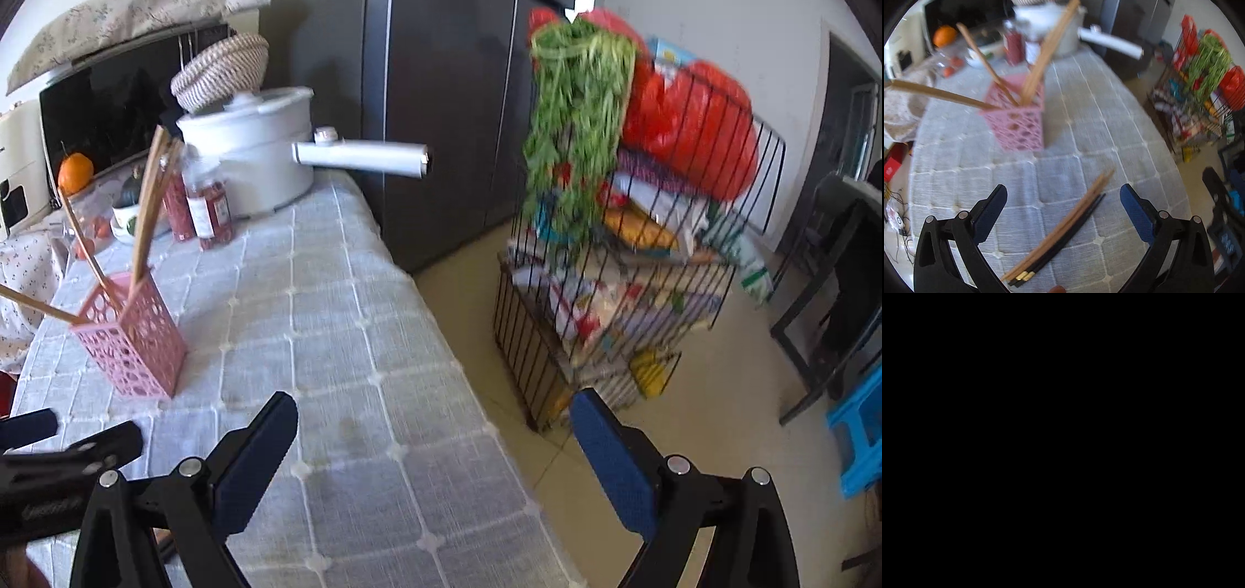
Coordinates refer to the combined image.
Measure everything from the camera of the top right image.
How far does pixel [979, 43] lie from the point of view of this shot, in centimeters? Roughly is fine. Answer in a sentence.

Measured from the camera, pixel [979, 43] is 28 centimeters away.

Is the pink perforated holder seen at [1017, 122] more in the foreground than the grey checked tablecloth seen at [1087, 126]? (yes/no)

yes

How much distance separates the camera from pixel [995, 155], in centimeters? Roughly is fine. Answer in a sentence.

Pixel [995, 155] appears at a camera distance of 21 centimeters.

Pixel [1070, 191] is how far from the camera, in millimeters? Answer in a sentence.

The z-distance from the camera to pixel [1070, 191] is 197 millimeters.

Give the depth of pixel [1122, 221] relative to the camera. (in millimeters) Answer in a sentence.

From the lens, pixel [1122, 221] is about 174 millimeters away.

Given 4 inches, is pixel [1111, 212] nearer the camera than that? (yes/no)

no

